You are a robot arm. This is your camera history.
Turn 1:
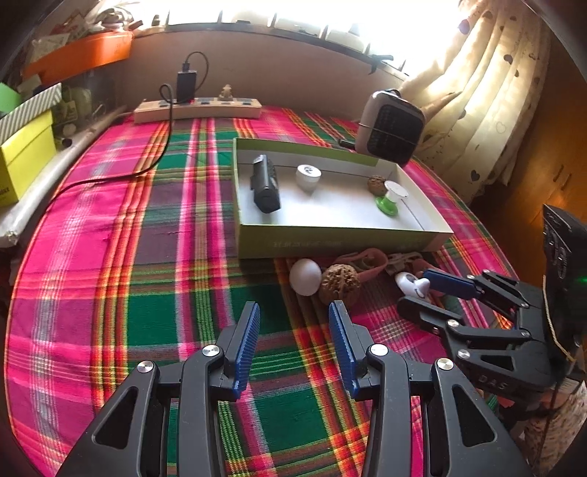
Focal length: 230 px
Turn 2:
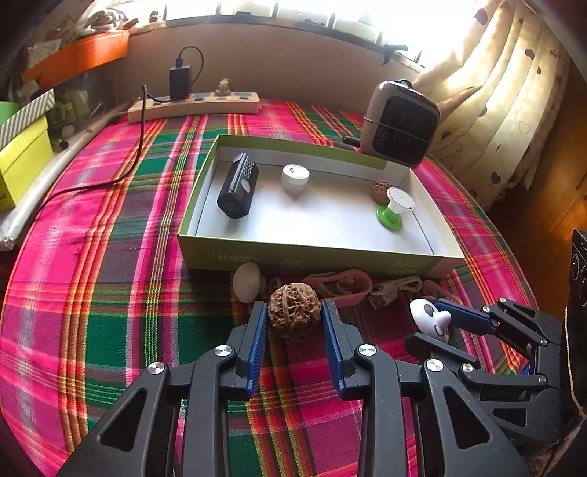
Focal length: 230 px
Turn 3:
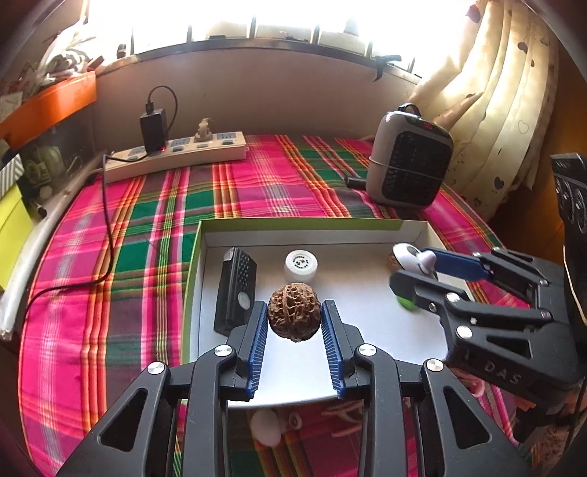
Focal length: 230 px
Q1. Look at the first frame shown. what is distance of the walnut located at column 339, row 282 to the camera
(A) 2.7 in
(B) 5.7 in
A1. B

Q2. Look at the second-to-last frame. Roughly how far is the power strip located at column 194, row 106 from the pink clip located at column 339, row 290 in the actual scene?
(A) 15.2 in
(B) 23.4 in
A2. A

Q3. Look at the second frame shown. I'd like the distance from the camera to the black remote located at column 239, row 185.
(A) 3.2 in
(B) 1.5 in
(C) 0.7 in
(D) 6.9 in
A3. D

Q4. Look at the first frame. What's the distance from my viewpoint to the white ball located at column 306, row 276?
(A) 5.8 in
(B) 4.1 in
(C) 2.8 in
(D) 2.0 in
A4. A

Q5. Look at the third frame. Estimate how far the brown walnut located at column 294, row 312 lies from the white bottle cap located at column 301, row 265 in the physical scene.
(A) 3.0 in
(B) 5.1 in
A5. A

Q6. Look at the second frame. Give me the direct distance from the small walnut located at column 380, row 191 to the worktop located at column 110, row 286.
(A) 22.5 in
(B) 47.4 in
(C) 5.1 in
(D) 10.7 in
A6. D

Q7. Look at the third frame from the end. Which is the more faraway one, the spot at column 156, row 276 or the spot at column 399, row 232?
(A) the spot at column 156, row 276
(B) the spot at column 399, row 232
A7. B

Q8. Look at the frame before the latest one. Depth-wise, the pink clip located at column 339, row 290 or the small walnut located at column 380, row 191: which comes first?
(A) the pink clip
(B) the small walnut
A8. A

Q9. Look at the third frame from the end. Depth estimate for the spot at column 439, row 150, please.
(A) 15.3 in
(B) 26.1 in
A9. B

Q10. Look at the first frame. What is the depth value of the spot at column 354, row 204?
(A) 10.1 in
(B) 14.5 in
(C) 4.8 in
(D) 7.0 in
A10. A

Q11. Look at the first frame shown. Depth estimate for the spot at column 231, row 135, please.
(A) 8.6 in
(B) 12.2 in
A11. B

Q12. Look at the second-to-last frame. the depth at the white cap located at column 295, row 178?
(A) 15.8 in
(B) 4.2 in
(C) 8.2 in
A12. C

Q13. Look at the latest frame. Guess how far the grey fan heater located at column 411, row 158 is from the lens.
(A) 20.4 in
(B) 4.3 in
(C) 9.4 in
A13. C

